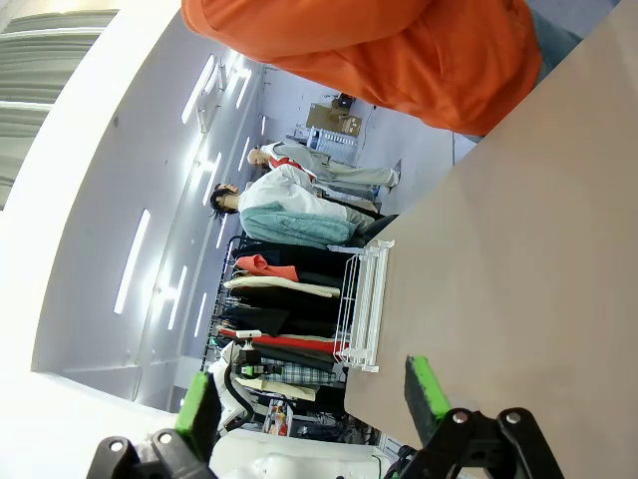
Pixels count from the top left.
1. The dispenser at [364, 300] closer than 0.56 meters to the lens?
No
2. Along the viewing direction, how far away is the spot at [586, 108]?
0.37 meters
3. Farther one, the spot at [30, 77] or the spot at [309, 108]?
The spot at [309, 108]
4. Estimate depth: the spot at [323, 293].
1.67 meters
